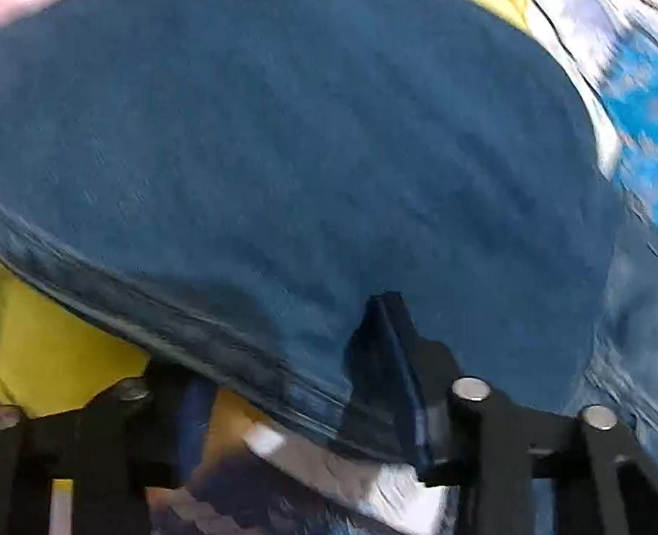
Prompt: More than 80 mm between the camera and the spot at (230, 510)?
Response: yep

Prompt: Depth estimate for the spot at (530, 88), please.
Response: approximately 152 mm

Prompt: Less than 300 mm between the lens and the spot at (280, 365)?
Response: yep

